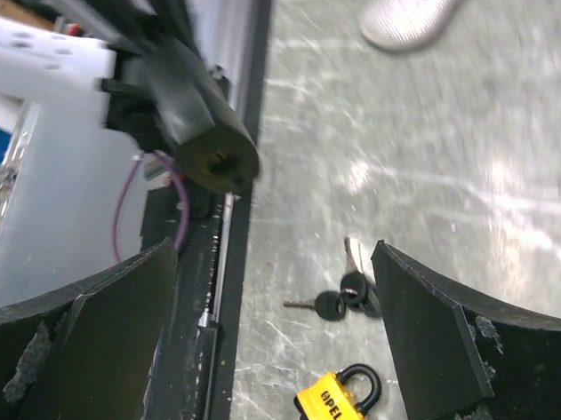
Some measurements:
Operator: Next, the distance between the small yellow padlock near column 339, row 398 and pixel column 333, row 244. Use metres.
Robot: Around 0.132 metres, point to point.
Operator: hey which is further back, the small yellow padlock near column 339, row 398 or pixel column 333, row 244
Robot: Pixel column 333, row 244 is the more distant one.
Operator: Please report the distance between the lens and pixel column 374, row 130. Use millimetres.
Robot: About 353 millimetres from the camera.
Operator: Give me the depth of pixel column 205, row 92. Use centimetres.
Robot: Its depth is about 13.4 centimetres.
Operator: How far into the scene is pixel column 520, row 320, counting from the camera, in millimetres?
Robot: The camera is 67 millimetres from pixel column 520, row 320.
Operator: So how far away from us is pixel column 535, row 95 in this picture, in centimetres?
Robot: 29.2 centimetres.
